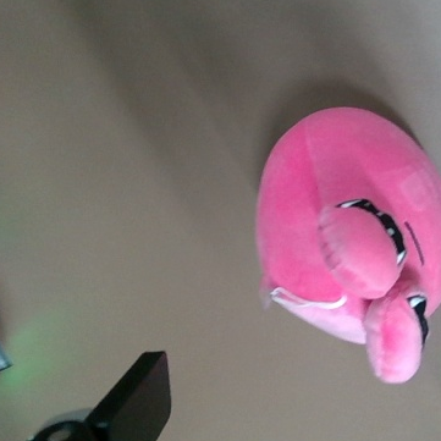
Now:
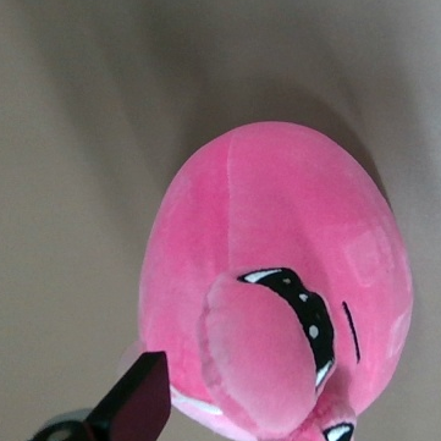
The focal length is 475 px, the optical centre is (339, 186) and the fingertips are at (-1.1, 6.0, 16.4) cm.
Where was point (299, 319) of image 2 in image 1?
[381, 223]
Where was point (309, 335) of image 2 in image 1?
[388, 233]
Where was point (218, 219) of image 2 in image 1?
[309, 179]
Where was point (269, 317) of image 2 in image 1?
[362, 222]
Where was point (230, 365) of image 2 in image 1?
[345, 251]
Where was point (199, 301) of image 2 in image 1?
[308, 234]
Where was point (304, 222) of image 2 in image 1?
[369, 172]
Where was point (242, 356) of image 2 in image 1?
[351, 245]
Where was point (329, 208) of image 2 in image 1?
[384, 160]
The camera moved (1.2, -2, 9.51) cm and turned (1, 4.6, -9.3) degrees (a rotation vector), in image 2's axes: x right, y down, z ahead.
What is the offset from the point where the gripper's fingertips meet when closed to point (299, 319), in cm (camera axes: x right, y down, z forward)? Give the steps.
In image 1: (381, 223)
Lens distortion: small
Without the rotation = (381, 223) rotated by (-1, -4.6, 9.3) degrees = (336, 234)
Shift in y = 234 − 319 = -85 px
Pixels from centre = 234 − 186 = 48 px
Depth = (focal length × move down − pixels from centre × move ahead) ÷ shift = (475 × (-2) − 48 × 9.51) ÷ (-85) = (-950 − 456.48) ÷ (-85) = -1406.48 ÷ (-85) = 16.5 cm
Right of the camera = (x − centre x) × depth ÷ focal length = (299 − 339) × 16.5 ÷ 475 = -1.4 cm
Down from the camera = (y − centre y) × depth ÷ focal length = (319 − 186) × 16.5 ÷ 475 = 4.6 cm
From the fingertips = (right, down, depth) − fingertips = (-1.4, 4.6, 16.5) − (-1.1, 6.0, 16.4) = (-0.3, -1.4, 0.1) cm
Would closing now pinch that exact spot? maybe
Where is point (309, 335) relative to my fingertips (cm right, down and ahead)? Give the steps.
In image 1: (388, 233)
Lens distortion: small
Without the rotation = (388, 233) rotated by (-1, -4.6, 9.3) degrees = (341, 245)
Shift in y = 245 − 335 = -90 px
Pixels from centre = 245 − 186 = 59 px
Depth = (focal length × move down − pixels from centre × move ahead) ÷ shift = (475 × (-2) − 59 × 9.51) ÷ (-90) = (-950 − 561.09) ÷ (-90) = -1511.09 ÷ (-90) = 16.8 cm
Right of the camera = (x − centre x) × depth ÷ focal length = (309 − 339) × 16.8 ÷ 475 = -1.1 cm
Down from the camera = (y − centre y) × depth ÷ focal length = (335 − 186) × 16.8 ÷ 475 = 5.3 cm
From the fingertips = (right, down, depth) − fingertips = (-1.1, 5.3, 16.8) − (-1.1, 6.0, 16.4) = (0.0, -0.7, 0.4) cm
Would closing now pinch that exact spot? yes
